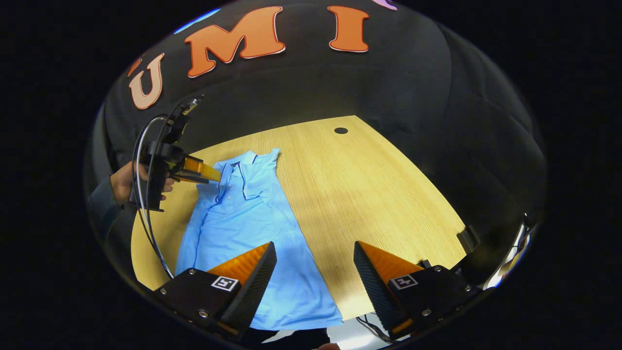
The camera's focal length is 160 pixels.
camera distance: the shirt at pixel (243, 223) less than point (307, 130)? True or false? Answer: True.
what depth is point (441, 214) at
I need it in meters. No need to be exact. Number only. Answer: 0.26
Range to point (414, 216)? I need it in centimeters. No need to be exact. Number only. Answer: 27
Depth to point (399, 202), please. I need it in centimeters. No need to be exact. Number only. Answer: 30
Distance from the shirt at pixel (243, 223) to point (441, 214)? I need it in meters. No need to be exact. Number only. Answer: 0.44
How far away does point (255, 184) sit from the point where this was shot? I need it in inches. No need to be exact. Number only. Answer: 14
